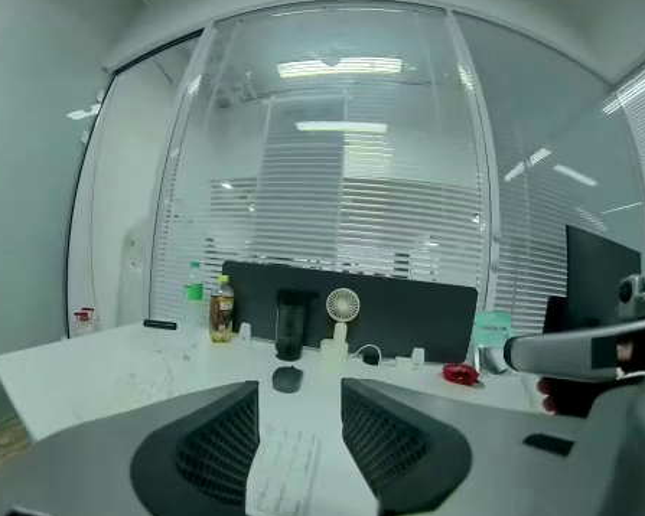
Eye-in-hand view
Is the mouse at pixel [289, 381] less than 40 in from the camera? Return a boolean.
true
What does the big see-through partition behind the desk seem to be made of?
Glass
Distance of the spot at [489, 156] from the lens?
25.6 in, roughly.
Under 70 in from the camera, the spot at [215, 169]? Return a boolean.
true
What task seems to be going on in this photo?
Operating a gripper over a desk
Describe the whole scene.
A two-fingered dark gripper reaches over a white office desk holding bottles, a dark tumbler, a small pale fan, a dark mouse and a red item. A low dark panel stands along the back of the desk, with glass and horizontal blinds behind it. A dark monitor and part of another device are visible on the right.
